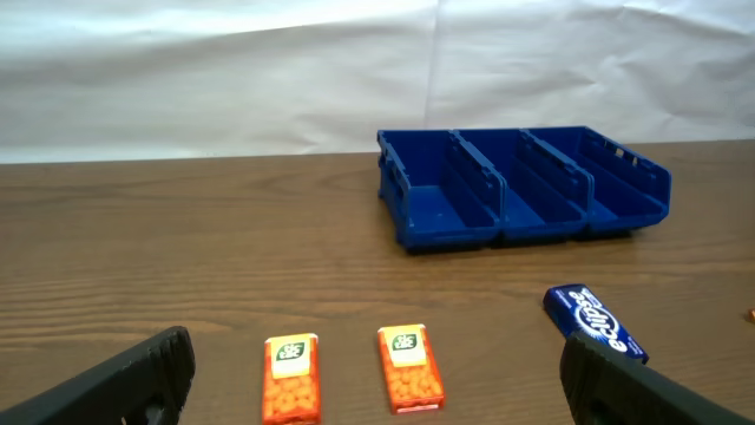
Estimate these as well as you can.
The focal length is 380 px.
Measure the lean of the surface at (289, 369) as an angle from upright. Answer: 85°
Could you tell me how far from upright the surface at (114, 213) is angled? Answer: 90°
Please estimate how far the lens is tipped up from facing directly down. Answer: 58°
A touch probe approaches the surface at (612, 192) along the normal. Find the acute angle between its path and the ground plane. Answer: 0°
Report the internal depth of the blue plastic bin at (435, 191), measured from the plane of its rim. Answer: 0.077 m
